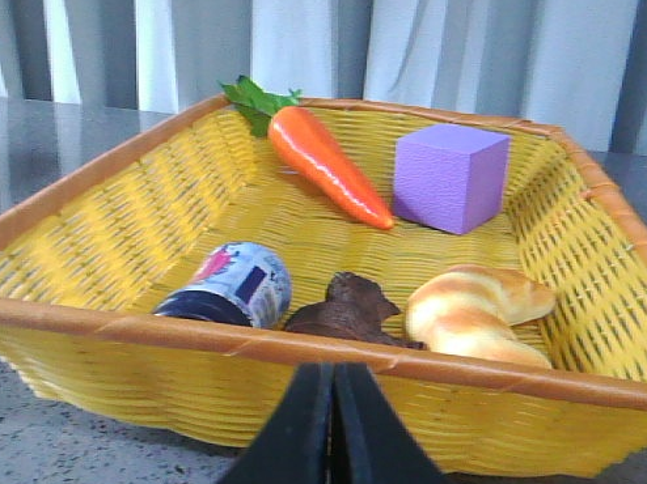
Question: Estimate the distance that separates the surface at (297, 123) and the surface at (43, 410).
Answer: around 11.3 inches

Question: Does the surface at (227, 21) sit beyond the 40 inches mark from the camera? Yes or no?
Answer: no

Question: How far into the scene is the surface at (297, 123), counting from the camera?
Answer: around 19.5 inches

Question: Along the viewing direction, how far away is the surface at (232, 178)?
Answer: around 19.7 inches

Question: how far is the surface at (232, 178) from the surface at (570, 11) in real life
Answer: around 16.1 inches

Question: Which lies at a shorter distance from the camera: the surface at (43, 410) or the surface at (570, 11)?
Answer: the surface at (43, 410)

